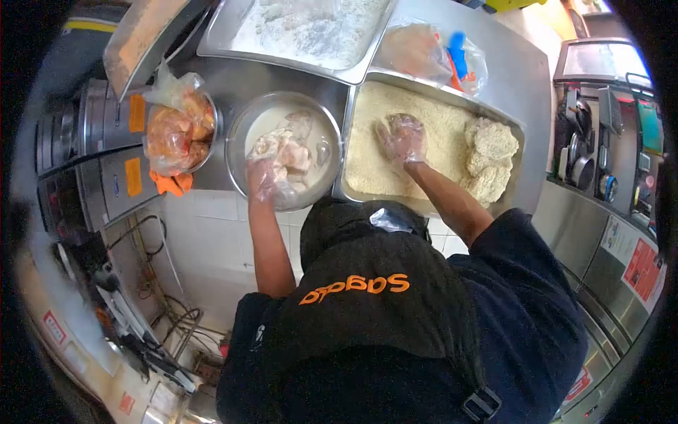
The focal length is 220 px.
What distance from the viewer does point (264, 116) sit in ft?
1.610

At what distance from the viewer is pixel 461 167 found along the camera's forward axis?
0.551 meters

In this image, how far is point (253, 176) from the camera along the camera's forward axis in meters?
0.380

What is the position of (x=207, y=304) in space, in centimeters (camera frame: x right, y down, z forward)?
(-141.7, 100.6, 180.2)

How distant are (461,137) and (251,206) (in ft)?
1.844

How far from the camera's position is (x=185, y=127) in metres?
0.402

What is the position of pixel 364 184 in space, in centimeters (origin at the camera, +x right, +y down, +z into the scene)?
(5.8, -6.3, 55.1)

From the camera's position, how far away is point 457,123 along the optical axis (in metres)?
0.513

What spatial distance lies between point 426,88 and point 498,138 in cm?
22.9

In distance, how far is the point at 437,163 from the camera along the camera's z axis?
1.837 feet

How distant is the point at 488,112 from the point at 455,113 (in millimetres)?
111

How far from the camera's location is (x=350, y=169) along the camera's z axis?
534mm

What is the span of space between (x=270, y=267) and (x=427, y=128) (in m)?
0.514

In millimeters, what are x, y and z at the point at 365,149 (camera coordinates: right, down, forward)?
(59, -149, 523)

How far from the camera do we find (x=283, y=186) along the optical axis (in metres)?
0.410

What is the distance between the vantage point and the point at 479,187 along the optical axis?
0.488m
